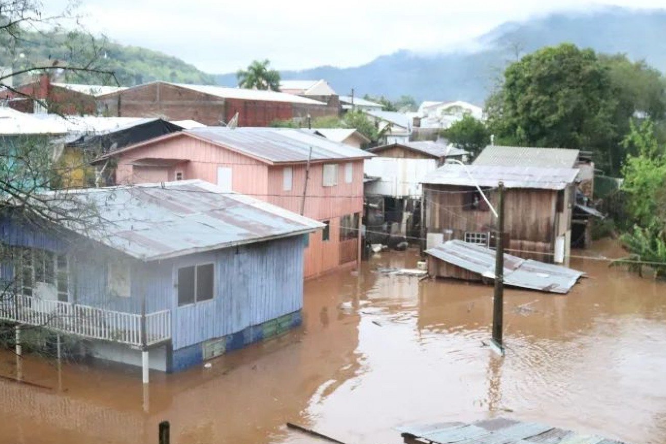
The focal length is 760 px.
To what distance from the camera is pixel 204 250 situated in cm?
1768

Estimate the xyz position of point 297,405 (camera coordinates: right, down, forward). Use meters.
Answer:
(-0.77, 4.00, 16.65)

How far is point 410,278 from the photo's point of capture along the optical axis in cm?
2995

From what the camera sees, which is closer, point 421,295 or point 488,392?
point 488,392

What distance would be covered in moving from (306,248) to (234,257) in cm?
893

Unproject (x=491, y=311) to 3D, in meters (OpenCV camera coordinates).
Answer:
(5.23, 2.97, 24.95)

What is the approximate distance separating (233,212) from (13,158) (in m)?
10.8

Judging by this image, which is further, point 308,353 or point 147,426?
point 308,353

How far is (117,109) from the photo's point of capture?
150 ft

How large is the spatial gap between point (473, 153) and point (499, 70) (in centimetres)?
737

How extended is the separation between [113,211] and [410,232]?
20.3 meters

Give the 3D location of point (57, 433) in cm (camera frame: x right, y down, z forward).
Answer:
(-530, 409, 1489)

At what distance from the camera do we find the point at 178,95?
175 feet

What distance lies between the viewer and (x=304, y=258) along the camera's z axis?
27475 millimetres

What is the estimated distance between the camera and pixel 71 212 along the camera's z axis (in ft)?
34.6

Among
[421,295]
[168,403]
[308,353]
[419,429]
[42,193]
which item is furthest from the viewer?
[421,295]

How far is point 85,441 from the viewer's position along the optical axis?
14577 millimetres

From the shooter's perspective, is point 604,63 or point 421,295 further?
point 604,63

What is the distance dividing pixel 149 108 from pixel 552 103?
27977mm

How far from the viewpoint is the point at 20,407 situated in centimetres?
1615

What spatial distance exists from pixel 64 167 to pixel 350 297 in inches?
648

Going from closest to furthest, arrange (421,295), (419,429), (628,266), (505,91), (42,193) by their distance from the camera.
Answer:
(42,193) → (419,429) → (421,295) → (628,266) → (505,91)

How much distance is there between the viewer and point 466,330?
2277 centimetres
